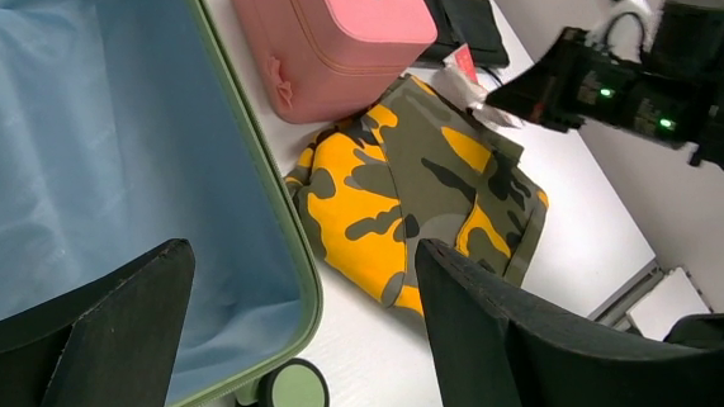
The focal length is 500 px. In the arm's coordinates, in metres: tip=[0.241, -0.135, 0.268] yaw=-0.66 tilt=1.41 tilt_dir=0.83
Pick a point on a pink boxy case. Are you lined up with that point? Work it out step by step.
Pink boxy case: at (336, 20)
Spot straight below the gripper: (149, 372)
Offset right in the picture ≈ 0.086 m
Offset up in the picture ≈ 0.263 m
Picture right, in the arm's axes = (cos(yaw), sin(yaw)) = (cos(-0.66), sin(-0.66)) = (0.790, -0.613)
Picture up, in the arm's axes = (-sin(yaw), cos(yaw)) = (0.613, 0.790)
Move = offset right × picture right + offset up × picture up = 0.086 × (0.790, -0.613) + 0.263 × (0.613, 0.790) = (0.229, 0.155) m
Target = tip + move = (0.241, -0.135) + (0.229, 0.155) = (0.470, 0.020) m
Distance to move = √(0.229² + 0.155²) = 0.277 m
Lined up (within 0.02 m)? 0.277 ≥ 0.02, so no
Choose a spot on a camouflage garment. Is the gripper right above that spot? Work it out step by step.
Camouflage garment: at (407, 173)
Spot straight below the gripper: (149, 372)
Offset right in the picture ≈ 0.225 m
Offset up in the picture ≈ 0.210 m
Picture right, in the arm's axes = (cos(yaw), sin(yaw)) = (cos(-0.66), sin(-0.66)) = (0.790, -0.613)
Picture up, in the arm's axes = (-sin(yaw), cos(yaw)) = (0.613, 0.790)
Move = offset right × picture right + offset up × picture up = 0.225 × (0.790, -0.613) + 0.210 × (0.613, 0.790) = (0.306, 0.028) m
Target = tip + move = (0.241, -0.135) + (0.306, 0.028) = (0.547, -0.107) m
Distance to move = √(0.306² + 0.028²) = 0.307 m
Lined up (within 0.02 m)? 0.307 ≥ 0.02, so no
